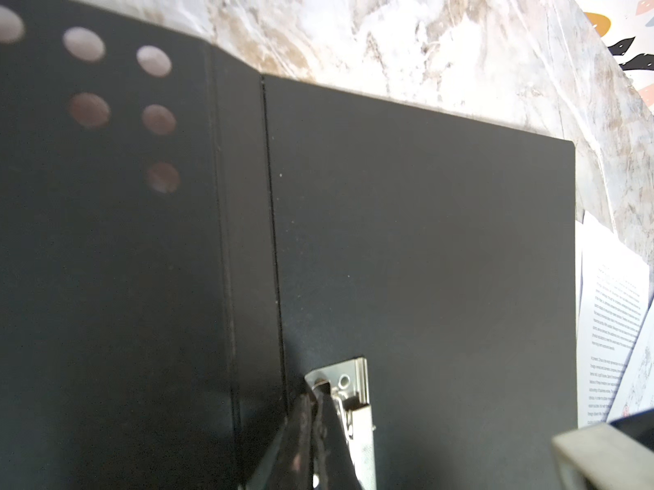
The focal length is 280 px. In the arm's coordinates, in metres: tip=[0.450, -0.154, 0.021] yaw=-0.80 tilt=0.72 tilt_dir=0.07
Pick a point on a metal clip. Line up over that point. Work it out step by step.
Metal clip: pixel (356, 407)
Spot straight below the gripper: (303, 408)
Offset right in the picture ≈ 0.021 m
Offset up in the picture ≈ -0.004 m
Picture right, in the arm's axes = (cos(yaw), sin(yaw)) = (cos(-0.80), sin(-0.80)) = (0.697, -0.717)
Picture up, in the arm's axes = (-sin(yaw), cos(yaw)) = (0.717, 0.697)
Move = offset right × picture right + offset up × picture up = 0.021 × (0.697, -0.717) + (-0.004) × (0.717, 0.697) = (0.012, -0.018) m
Goal = tip + move = (0.450, -0.154) + (0.012, -0.018) = (0.462, -0.172) m
Length of the move = √(0.012² + (-0.018)²) = 0.022 m
Lined up before the move (within 0.02 m)? 0.022 ≥ 0.02, so no
